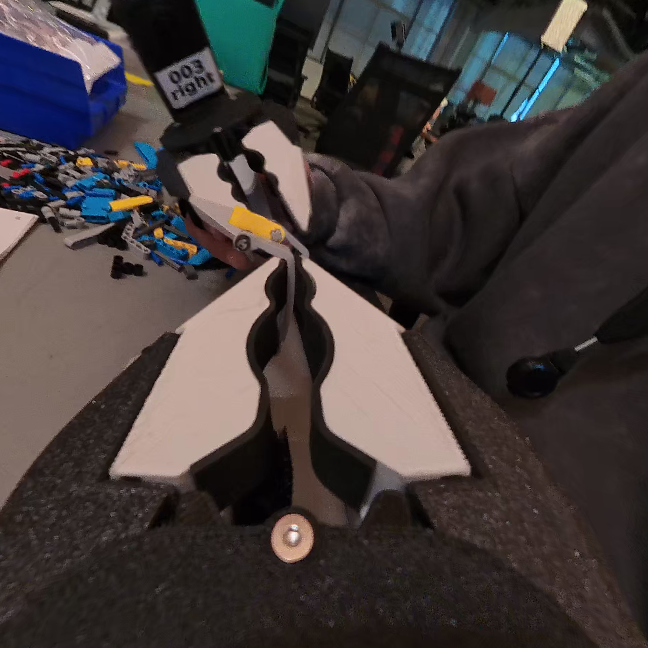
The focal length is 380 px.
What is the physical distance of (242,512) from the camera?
0.666 feet

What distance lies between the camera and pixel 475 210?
0.38m

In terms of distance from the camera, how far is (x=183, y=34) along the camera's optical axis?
208 millimetres

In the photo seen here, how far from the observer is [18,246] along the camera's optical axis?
0.27 meters

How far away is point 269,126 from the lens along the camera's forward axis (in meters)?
0.23

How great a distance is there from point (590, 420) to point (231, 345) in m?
0.26

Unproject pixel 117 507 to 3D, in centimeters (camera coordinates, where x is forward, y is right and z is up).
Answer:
(5.9, -3.3, -2.8)

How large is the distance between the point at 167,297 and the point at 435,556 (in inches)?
11.41

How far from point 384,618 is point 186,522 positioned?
30 mm

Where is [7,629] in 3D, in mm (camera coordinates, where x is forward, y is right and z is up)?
(44, -37, -35)

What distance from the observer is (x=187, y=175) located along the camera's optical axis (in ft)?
0.70

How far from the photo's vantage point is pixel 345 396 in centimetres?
7.9

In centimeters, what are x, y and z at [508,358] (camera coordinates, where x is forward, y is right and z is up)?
(30.8, 14.1, -2.3)

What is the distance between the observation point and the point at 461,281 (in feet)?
1.35

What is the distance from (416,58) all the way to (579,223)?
126.4 cm

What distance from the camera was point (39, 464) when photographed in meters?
0.06

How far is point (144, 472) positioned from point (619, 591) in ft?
0.88

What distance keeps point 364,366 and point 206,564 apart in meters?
0.05
